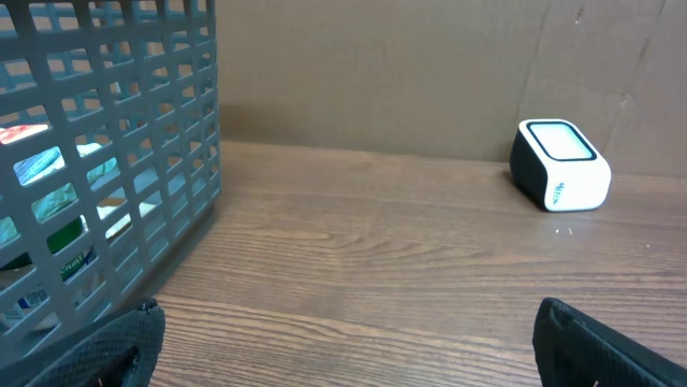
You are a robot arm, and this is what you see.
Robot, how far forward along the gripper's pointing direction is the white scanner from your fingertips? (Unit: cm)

34.2cm

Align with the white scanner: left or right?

right

